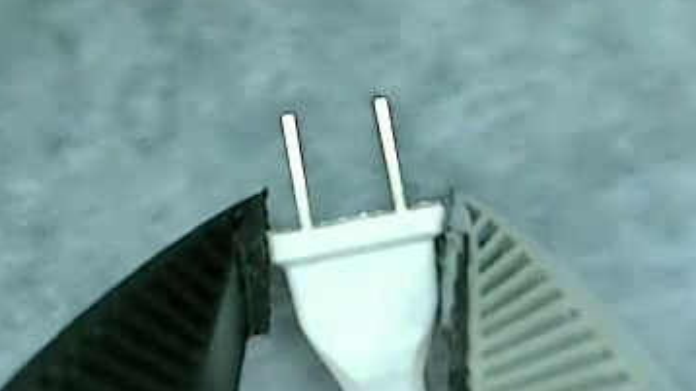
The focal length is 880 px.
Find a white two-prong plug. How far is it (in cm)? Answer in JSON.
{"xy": [368, 306], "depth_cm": 11.5}
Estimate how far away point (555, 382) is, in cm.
9.0
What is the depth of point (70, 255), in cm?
11.7
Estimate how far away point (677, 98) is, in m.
0.10
